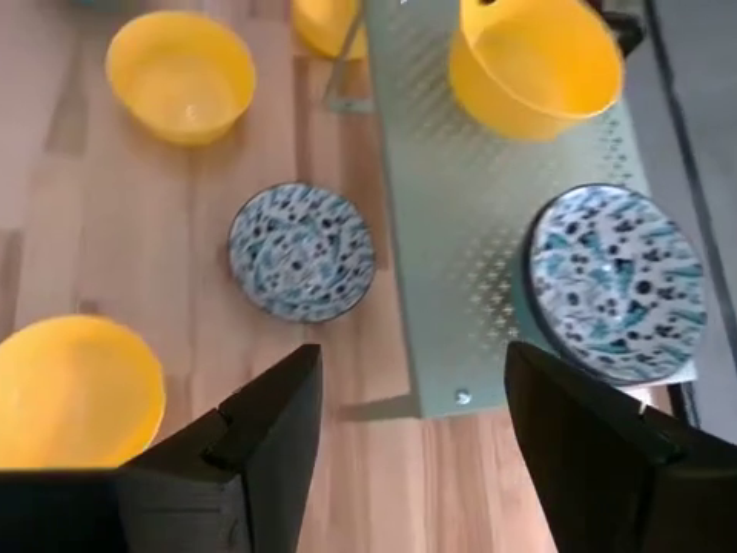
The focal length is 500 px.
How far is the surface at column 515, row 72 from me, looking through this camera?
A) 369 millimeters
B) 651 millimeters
A
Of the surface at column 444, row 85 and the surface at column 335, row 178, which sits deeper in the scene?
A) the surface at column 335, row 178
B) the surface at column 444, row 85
A
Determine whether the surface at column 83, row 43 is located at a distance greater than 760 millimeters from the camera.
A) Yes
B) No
B
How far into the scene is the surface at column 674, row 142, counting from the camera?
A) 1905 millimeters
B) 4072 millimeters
A
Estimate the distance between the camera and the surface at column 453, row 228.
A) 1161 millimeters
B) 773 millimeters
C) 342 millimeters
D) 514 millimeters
C
